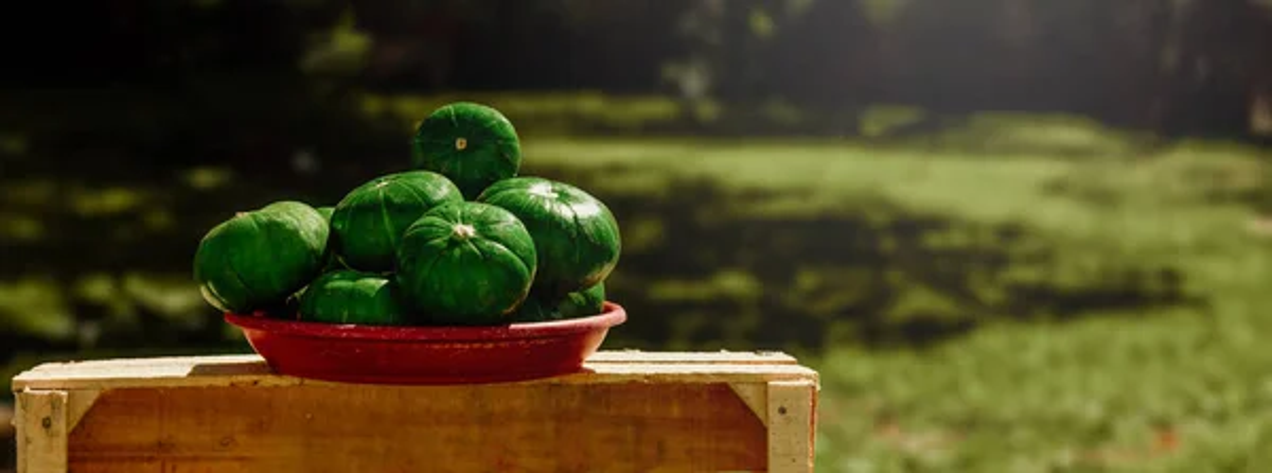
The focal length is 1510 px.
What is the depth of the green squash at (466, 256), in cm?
311.1
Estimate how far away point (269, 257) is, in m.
3.232
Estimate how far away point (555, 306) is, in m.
3.369
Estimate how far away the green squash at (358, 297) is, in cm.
314.1
